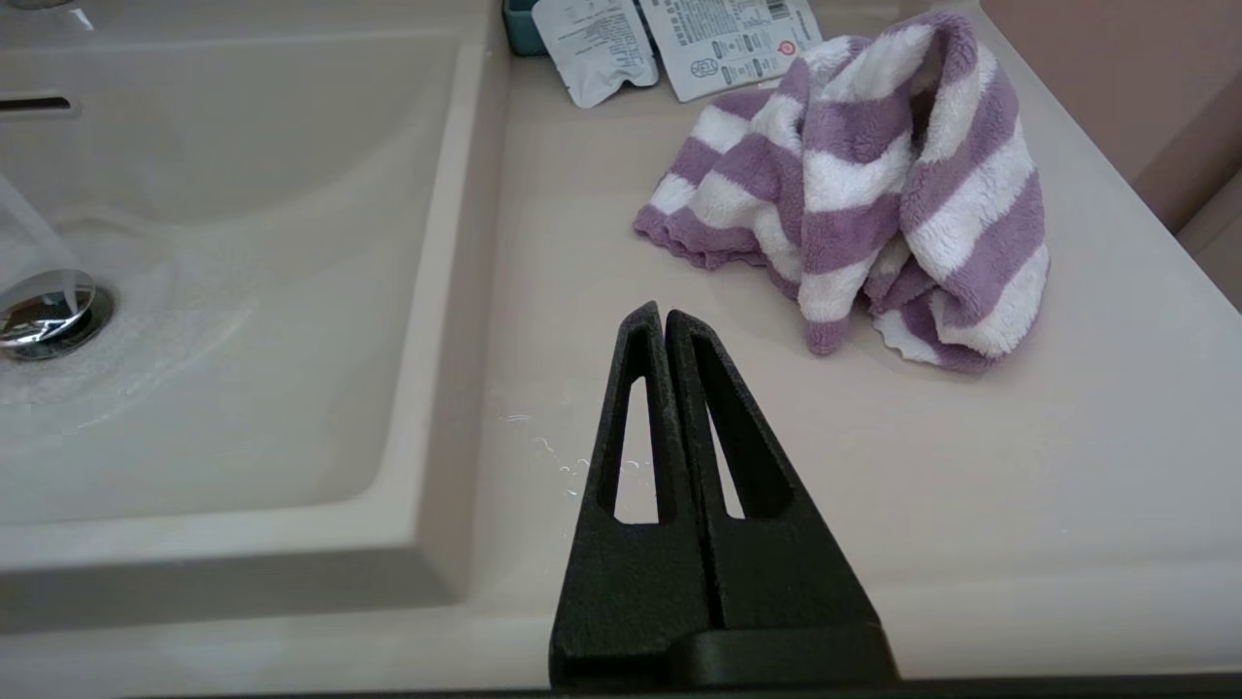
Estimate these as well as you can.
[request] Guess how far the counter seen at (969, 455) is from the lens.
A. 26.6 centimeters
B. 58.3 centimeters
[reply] A. 26.6 centimeters
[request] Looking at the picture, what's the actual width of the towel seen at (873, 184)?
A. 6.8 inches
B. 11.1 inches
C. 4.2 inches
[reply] A. 6.8 inches
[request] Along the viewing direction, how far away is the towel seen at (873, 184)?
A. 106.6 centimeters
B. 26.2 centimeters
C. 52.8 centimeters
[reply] B. 26.2 centimeters
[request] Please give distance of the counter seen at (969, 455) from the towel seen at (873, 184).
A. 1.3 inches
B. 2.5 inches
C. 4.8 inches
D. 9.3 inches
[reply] C. 4.8 inches
